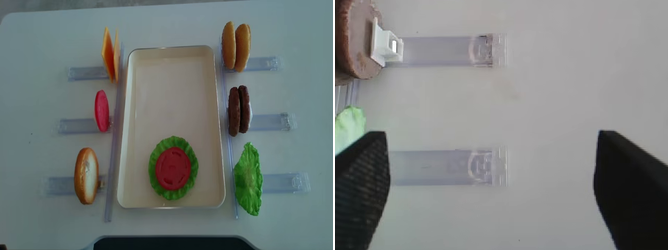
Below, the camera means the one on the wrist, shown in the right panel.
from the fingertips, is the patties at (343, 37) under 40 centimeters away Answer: yes
